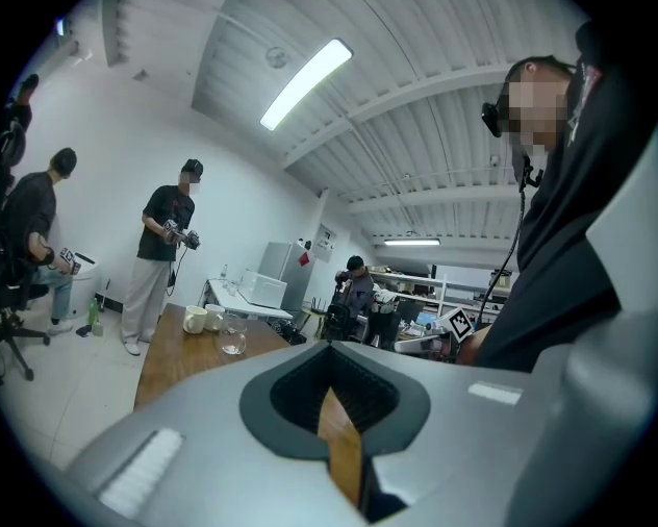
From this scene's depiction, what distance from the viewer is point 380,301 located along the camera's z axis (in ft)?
6.45

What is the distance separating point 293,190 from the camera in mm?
2498

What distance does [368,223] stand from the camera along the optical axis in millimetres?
3760

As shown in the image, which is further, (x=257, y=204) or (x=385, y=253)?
(x=385, y=253)

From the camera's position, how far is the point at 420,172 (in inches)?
71.80

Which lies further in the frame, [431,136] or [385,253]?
[385,253]

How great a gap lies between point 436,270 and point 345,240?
4161 mm

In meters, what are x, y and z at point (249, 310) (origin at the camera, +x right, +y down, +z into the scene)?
(-0.580, 0.348, 1.050)

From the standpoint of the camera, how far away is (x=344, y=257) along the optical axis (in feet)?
10.66

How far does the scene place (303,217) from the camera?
2690 millimetres

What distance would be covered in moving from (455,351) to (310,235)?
2.57 meters

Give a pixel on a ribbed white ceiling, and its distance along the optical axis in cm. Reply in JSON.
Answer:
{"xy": [432, 133], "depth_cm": 123.6}

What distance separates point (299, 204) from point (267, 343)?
2399mm

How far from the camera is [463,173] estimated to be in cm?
151.7

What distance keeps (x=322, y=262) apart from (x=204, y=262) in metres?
1.84

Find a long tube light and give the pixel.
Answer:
(305, 83)

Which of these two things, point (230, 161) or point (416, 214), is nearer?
point (230, 161)

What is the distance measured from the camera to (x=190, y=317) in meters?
0.46

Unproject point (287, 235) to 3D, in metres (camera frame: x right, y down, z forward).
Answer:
(-0.670, -0.450, 2.489)
